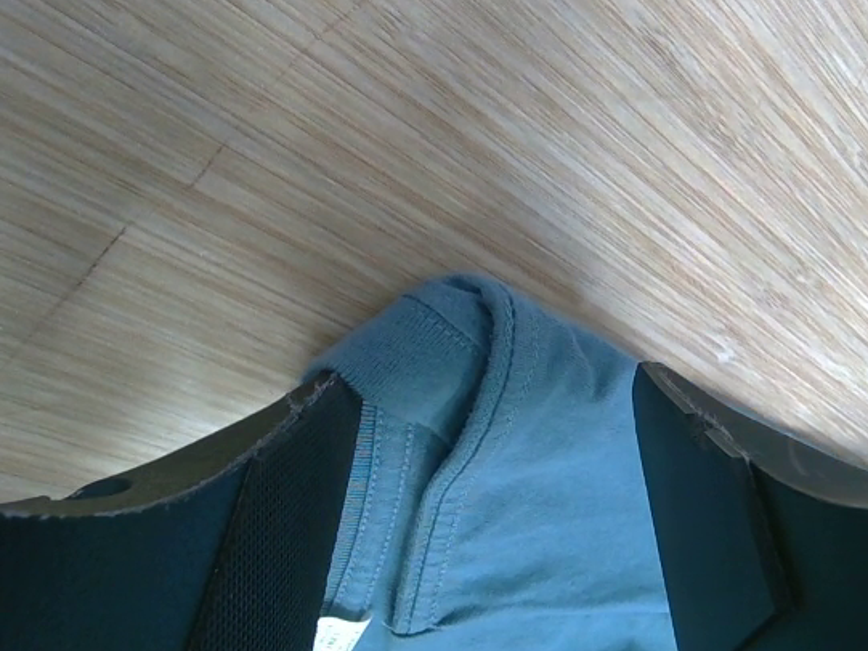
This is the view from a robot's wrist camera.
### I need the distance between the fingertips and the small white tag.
99 millimetres.

